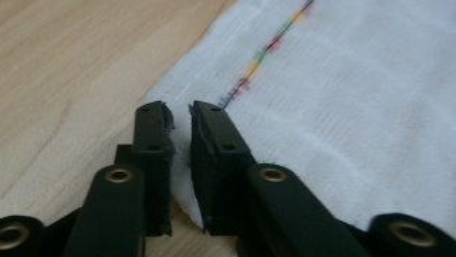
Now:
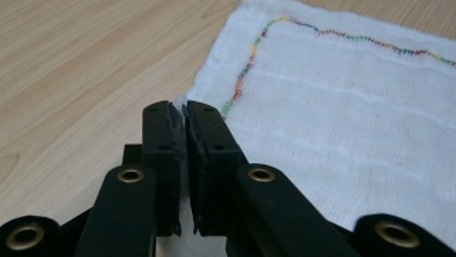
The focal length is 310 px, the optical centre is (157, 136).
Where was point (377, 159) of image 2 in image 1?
[413, 66]
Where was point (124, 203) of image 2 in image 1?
on the gripper
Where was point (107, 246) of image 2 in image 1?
on the gripper
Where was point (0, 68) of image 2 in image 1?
out of view
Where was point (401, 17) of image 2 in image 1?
out of view
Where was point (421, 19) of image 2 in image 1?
out of view
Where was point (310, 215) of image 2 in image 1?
on the gripper
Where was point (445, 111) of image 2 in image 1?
out of view
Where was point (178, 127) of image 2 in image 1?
on the gripper
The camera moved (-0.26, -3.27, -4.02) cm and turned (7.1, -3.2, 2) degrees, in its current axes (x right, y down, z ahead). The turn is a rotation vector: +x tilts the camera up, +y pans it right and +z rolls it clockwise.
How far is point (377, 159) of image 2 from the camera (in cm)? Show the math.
Match in image 1: (413, 66)
Lens distortion: small
Corrected for the turn = (413, 66) rotated by (-7.1, 3.2, -2) degrees = (435, 94)
Parallax in y = 94 − 159 = -65 px
Pixels from centre = 94 − 136 = -42 px
Depth = (focal length × move down − pixels from centre × move ahead) ÷ parallax = (310 × (-3.27) − (-42) × (-4.02)) ÷ (-65) = (-1013.7 − 168.84) ÷ (-65) = -1182.54 ÷ (-65) = 18.2 cm
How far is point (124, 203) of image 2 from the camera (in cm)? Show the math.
Match in image 1: it moves with the camera, so can't triangulate
Depth ≈ 6.7 cm
